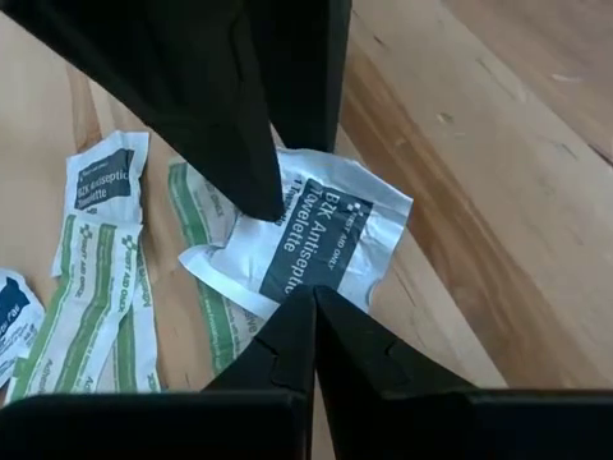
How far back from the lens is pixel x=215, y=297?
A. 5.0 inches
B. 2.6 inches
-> A
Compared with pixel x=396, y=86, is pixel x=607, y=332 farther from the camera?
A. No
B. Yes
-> A
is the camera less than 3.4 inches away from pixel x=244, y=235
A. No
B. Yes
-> A
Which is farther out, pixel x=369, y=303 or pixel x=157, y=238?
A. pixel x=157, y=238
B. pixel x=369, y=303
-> A
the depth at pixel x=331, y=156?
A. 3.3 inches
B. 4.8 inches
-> B
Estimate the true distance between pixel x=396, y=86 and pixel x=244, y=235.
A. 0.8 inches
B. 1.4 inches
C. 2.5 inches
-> C
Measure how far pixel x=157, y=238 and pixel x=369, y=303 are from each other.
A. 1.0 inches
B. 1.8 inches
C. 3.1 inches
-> C
